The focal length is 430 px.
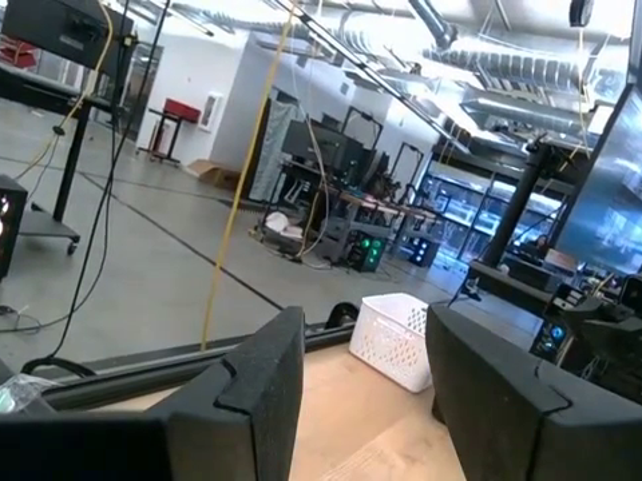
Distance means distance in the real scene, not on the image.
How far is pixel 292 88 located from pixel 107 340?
471.1 cm

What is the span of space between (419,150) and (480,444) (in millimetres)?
5621

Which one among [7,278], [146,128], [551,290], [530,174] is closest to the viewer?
[551,290]

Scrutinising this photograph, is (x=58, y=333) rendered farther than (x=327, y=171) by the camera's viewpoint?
No

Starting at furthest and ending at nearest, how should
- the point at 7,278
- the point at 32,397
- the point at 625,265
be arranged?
the point at 7,278 → the point at 625,265 → the point at 32,397

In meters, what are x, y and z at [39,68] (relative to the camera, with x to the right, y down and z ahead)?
(-1.558, -0.952, 2.391)

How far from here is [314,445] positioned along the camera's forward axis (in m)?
0.42

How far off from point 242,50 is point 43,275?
4838mm

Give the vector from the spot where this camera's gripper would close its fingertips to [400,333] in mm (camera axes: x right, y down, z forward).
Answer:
(103, 113, 508)

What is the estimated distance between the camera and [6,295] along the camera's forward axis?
204.5cm

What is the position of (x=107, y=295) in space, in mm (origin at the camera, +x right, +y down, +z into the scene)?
(-1186, 309, 2401)

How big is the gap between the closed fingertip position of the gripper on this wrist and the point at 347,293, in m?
4.12

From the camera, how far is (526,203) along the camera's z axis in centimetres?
127.4

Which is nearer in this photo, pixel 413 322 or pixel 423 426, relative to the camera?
pixel 423 426

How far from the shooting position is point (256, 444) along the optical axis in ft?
0.20

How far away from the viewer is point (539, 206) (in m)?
1.28

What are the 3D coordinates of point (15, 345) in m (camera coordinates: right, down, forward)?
(-1.233, 0.424, 1.733)

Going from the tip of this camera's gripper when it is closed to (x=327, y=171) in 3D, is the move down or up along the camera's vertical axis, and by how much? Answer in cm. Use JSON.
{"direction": "up", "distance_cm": 79.9}

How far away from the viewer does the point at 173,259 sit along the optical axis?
334.8 cm

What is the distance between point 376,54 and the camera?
17.167ft

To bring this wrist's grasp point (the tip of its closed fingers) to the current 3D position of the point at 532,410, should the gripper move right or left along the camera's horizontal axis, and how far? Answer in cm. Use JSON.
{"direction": "right", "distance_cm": 2.0}

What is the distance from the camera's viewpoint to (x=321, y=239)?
17.083ft

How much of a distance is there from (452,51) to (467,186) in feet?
5.17

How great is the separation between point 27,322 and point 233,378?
7.463 ft

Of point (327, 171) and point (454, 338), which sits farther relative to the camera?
point (327, 171)

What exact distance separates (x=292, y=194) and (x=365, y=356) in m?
4.85

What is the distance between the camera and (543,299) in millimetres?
1119
